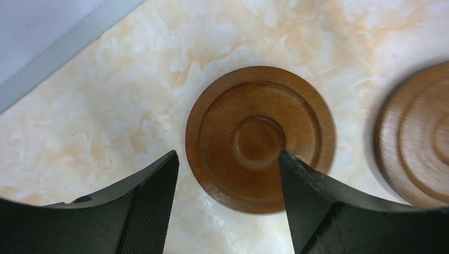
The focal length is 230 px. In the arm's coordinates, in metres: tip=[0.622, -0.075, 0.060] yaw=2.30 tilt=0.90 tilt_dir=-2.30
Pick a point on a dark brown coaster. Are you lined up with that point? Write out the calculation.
Dark brown coaster: at (261, 114)
Where the gripper would land if it went straight down: (232, 153)
Offset right in the image ≈ 0.021 m
Offset up in the image ≈ 0.030 m
Image right, in the arm's axes = (cos(yaw), sin(yaw)) = (cos(2.30), sin(2.30)) = (-0.666, 0.746)
Image up, in the arm's axes = (-sin(yaw), cos(yaw)) = (-0.746, -0.666)
Move = offset right × image right + offset up × image up = 0.021 × (-0.666, 0.746) + 0.030 × (-0.746, -0.666) = (-0.036, -0.004) m
Goal = tip + move = (0.622, -0.075) + (-0.036, -0.004) = (0.586, -0.079) m
Length of the move = √((-0.036)² + (-0.004)²) = 0.036 m
Lined up (within 0.02 m)? 0.036 ≥ 0.02, so no
